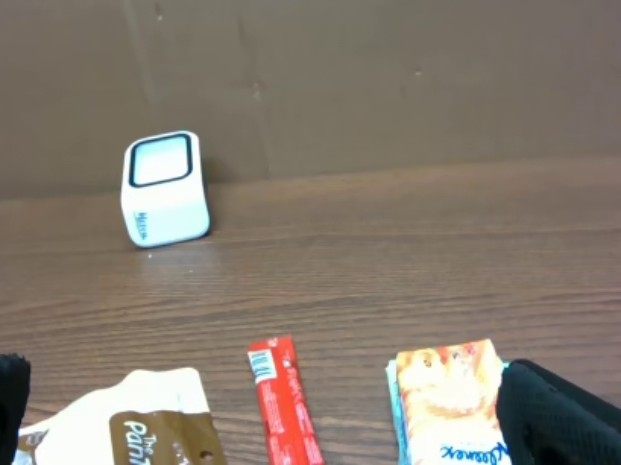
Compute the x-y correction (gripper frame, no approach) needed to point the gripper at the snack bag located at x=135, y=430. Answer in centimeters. left 7.5 cm, down 16.8 cm
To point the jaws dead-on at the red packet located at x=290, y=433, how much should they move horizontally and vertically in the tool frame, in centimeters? right 1.4 cm, down 16.9 cm
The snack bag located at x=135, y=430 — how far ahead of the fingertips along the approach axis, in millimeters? 131 mm
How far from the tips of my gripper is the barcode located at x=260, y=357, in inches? 10.1 in
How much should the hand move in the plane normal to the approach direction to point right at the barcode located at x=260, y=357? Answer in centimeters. left 0.4 cm, down 16.9 cm
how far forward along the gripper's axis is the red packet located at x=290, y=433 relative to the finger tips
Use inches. 5.1 in
